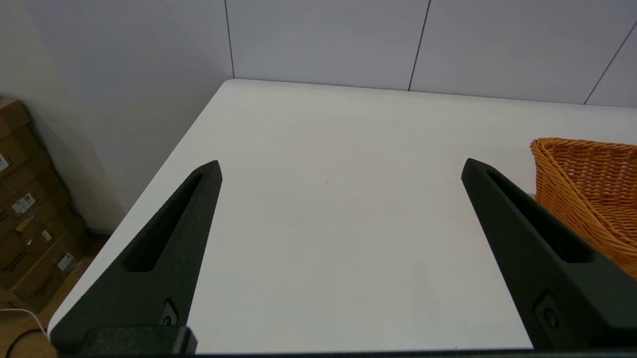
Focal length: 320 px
Prompt: Quick one: how much further out is pixel (304, 116) than pixel (562, 319), in centimeters?
Response: ~50.9 cm

Prompt: Compare the depth of pixel (292, 240) and pixel (227, 294). Which is farther?
Response: pixel (292, 240)

Prompt: Are the camera and pixel (219, 289) separated by more than 60 cm?
Response: no

Prompt: Work out whether pixel (503, 135) or pixel (519, 338) is the more distant one.
Response: pixel (503, 135)

Prompt: How far apart are pixel (219, 289) and pixel (227, 294) in real space, point to point, in centimeters?
Response: ~1.0 cm

